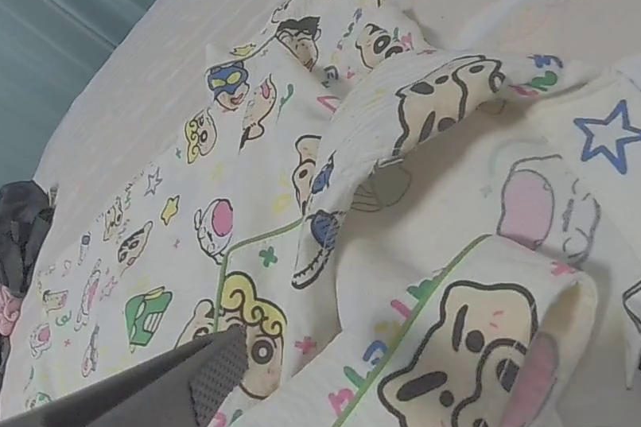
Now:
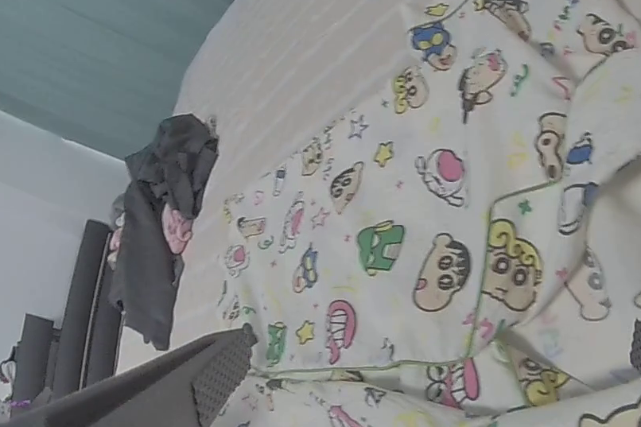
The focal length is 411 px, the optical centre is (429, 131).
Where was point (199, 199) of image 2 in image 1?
[29, 275]
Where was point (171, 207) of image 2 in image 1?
[0, 282]
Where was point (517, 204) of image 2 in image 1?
[258, 253]
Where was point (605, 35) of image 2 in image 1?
[380, 43]
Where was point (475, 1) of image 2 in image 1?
[275, 35]
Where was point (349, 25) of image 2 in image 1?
[176, 78]
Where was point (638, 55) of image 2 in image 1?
[409, 56]
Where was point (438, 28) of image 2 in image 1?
[238, 67]
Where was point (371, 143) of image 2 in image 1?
[162, 199]
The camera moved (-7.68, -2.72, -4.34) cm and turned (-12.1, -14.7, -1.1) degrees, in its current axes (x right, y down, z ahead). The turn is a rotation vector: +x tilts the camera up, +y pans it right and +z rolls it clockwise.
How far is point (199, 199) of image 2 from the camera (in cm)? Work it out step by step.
In image 1: (29, 275)
Lens distortion: too large to triangulate
Depth ≈ 73.1 cm
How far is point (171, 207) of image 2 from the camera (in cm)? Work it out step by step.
In image 1: (0, 282)
Lens distortion: too large to triangulate
Depth ≈ 72.7 cm
